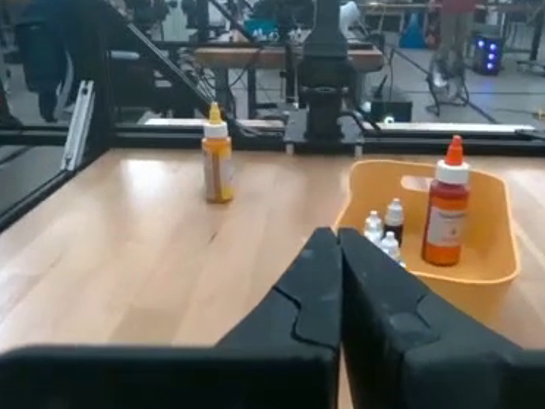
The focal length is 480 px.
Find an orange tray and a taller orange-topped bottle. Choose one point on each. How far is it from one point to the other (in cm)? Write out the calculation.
Orange tray: at (472, 283), depth ≈ 28.3 cm
Taller orange-topped bottle: at (450, 192), depth ≈ 41.4 cm
Gap in the image plane ≈ 6.0 cm
Depth gap = 41.4 − 28.3 = 13.1 cm
Total distance = √(gap in the image plane² + depth gap²) = √(6.0² + 13.1²) = 14.4 cm
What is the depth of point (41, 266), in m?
0.447
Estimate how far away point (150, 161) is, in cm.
72.2
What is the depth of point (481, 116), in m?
3.391
